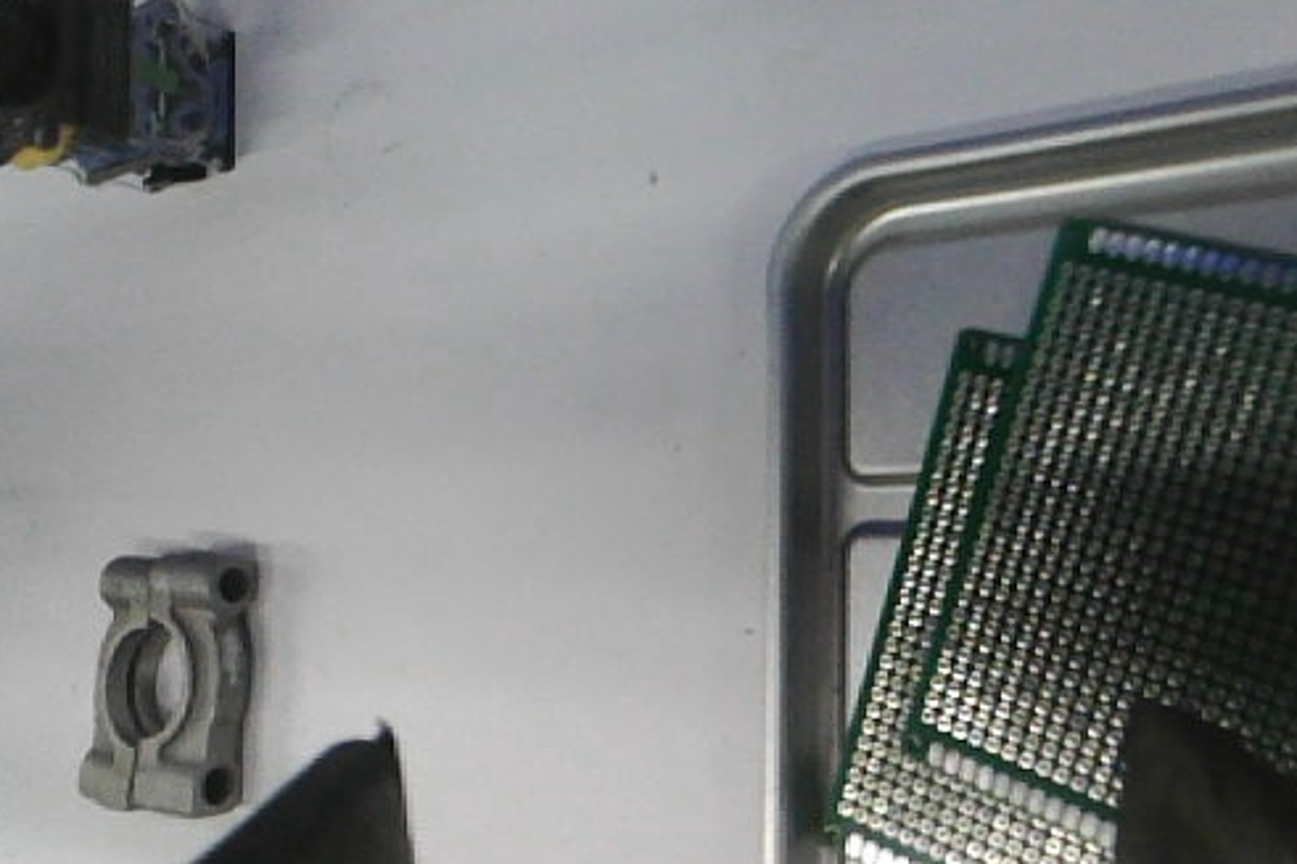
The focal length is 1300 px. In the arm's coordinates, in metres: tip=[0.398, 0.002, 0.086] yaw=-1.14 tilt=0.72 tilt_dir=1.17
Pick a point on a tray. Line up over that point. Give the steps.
Tray: pixel (809, 653)
Where the gripper would land: (1049, 760)
Error right in the picture ~ -0.037 m
Error up in the picture ~ 0.016 m
Picture right, in the arm's axes = (cos(yaw), sin(yaw)) = (cos(-1.14), sin(-1.14)) = (0.418, -0.909)
Picture up, in the arm's axes = (-sin(yaw), cos(yaw)) = (0.909, 0.418)
Move = error right * picture right + error up * picture up = -0.037 * (0.418, -0.909) + 0.016 * (0.909, 0.418) = (-0.001, 0.040) m
New position = tip + move = (0.398, 0.002) + (-0.001, 0.040) = (0.397, 0.042) m
Length of the move = sqrt((-0.001)**2 + 0.040**2) = 0.040 m
Already lined up (within 0.02 m)? 0.040 >= 0.02, so no
